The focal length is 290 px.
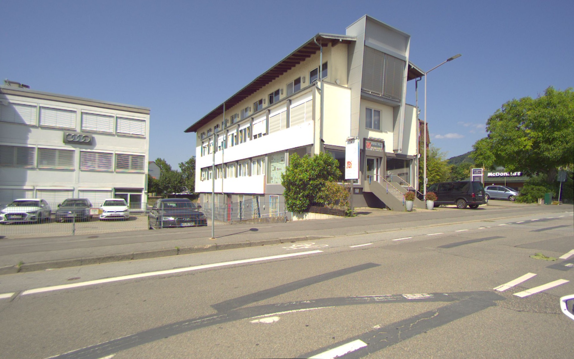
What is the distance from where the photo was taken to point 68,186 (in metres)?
23.2

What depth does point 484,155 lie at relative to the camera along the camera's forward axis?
35320 millimetres

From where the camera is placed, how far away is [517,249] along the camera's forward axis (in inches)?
273

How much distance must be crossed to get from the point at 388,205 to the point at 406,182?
279cm

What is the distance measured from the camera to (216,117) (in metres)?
42.0

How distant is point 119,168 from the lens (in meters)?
25.3

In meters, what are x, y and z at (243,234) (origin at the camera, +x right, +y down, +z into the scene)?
(-1.45, 1.61, 9.33)

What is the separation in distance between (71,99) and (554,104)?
4305cm

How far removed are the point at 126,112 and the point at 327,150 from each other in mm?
17800

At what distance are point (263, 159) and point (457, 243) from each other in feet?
63.9

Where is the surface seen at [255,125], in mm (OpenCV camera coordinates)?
(-3235, -5115, 27949)

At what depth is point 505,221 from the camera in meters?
13.5

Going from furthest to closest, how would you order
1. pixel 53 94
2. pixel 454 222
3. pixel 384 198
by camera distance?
1. pixel 53 94
2. pixel 384 198
3. pixel 454 222

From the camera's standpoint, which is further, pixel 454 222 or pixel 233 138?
pixel 233 138

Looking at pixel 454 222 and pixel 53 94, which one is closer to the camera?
pixel 454 222

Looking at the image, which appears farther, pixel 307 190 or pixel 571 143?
pixel 571 143

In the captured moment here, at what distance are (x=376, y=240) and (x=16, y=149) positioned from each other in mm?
26465

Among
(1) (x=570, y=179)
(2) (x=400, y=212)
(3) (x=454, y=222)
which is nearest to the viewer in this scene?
(3) (x=454, y=222)

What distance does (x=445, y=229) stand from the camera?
11051 mm

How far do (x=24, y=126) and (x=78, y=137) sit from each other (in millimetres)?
3318

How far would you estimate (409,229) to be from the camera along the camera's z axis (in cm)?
1145

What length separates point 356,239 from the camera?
903 cm

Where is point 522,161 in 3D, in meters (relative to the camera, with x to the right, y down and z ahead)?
(26.17, -2.18, 32.99)
